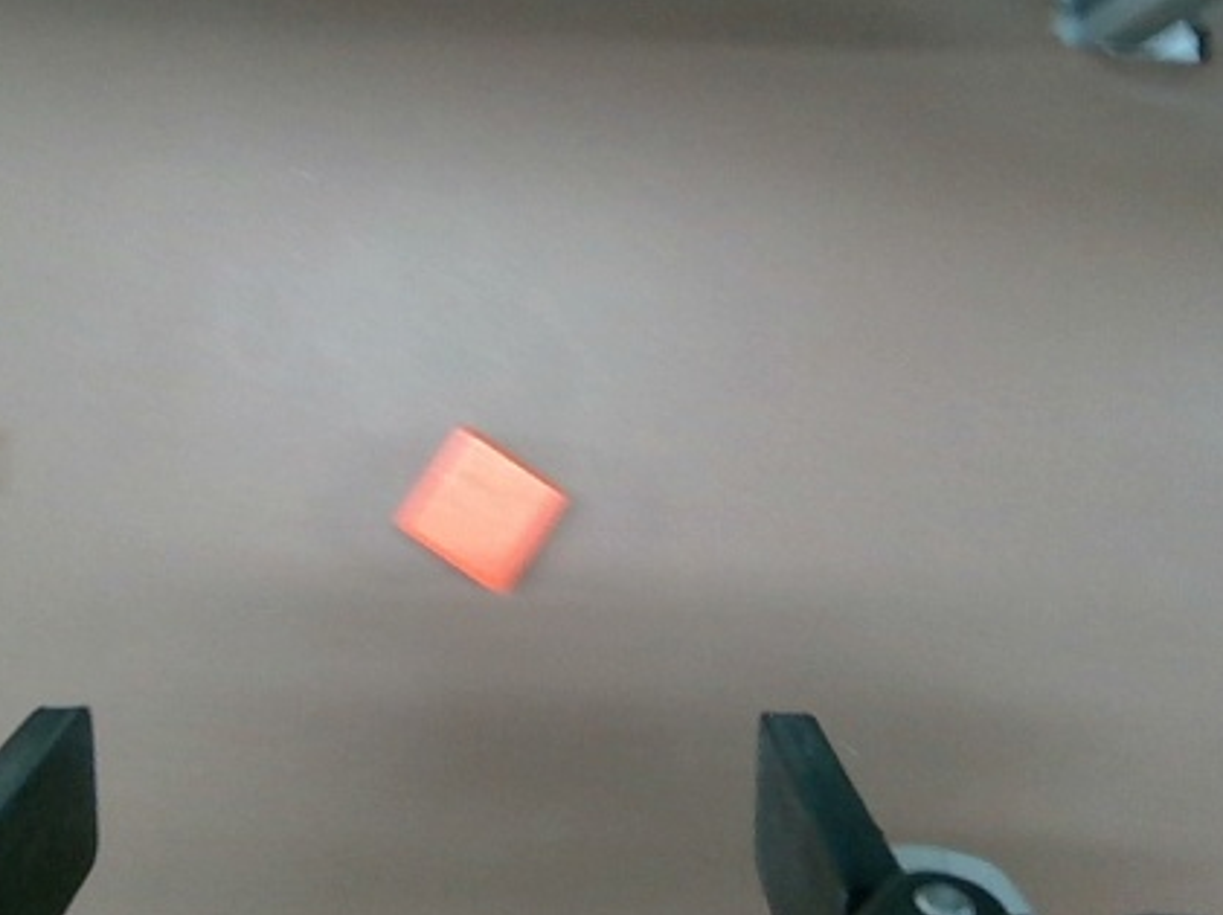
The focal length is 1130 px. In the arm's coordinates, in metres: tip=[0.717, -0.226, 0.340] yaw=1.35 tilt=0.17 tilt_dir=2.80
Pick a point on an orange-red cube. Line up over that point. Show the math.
Orange-red cube: at (474, 509)
Spot straight below the gripper: (464, 523)
Gap right in the image ≈ 0.004 m
Gap up in the image ≈ 0.006 m
Image right, in the arm's axes = (cos(yaw), sin(yaw)) = (cos(1.35), sin(1.35)) = (0.219, 0.976)
Image up, in the arm's axes = (-sin(yaw), cos(yaw)) = (-0.976, 0.219)
Move = gap right × image right + gap up × image up = 0.004 × (0.219, 0.976) + 0.006 × (-0.976, 0.219) = (-0.005, 0.005) m
Goal = tip + move = (0.717, -0.226) + (-0.005, 0.005) = (0.712, -0.221) m
Length of the move = √((-0.005)² + 0.005²) = 0.007 m
Lined up before the move (within 0.02 m)? 0.007 < 0.02, so yes
